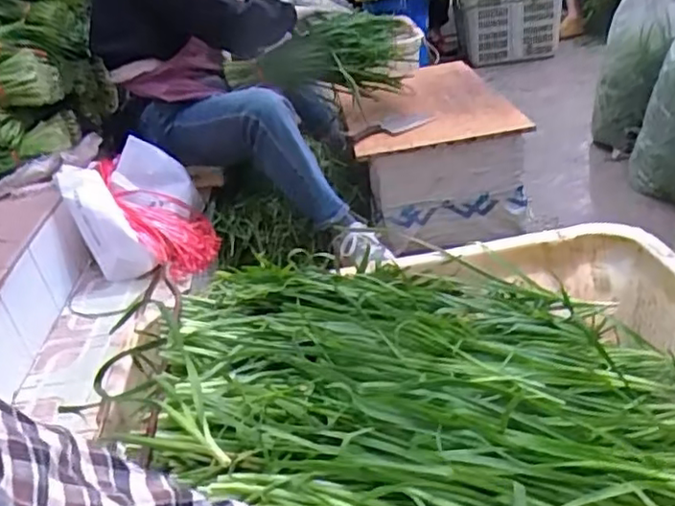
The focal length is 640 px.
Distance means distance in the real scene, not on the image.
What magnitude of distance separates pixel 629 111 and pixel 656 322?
102.8 centimetres

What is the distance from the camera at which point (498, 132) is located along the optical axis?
4.466 feet

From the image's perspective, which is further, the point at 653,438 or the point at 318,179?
the point at 318,179

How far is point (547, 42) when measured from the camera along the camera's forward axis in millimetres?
2475

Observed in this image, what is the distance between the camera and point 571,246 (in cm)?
81.6

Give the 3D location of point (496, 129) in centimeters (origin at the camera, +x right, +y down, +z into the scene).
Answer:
(33.4, -26.0, 135.8)

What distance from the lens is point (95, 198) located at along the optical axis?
1.330 metres

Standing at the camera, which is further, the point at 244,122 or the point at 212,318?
the point at 244,122

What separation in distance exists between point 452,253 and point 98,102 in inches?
51.38

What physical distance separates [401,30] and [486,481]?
1.424 metres

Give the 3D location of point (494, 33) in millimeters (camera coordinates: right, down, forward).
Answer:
(593, -832, 2438)

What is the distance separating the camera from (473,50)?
254.5 cm

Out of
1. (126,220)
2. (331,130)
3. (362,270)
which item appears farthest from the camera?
(331,130)

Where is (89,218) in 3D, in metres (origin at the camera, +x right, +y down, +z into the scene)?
(-0.505, -0.071, 1.314)

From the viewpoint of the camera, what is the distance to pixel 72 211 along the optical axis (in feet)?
4.333

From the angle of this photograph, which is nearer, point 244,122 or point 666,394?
point 666,394

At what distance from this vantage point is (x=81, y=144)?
168.8 centimetres

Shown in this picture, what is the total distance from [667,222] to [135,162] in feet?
4.063

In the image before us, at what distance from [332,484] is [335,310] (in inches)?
10.48

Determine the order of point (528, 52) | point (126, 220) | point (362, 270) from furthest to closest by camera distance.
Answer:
point (528, 52)
point (126, 220)
point (362, 270)

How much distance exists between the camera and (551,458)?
56.3 cm

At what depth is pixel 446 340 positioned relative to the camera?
2.225ft

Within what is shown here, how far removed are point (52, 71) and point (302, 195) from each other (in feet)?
2.353
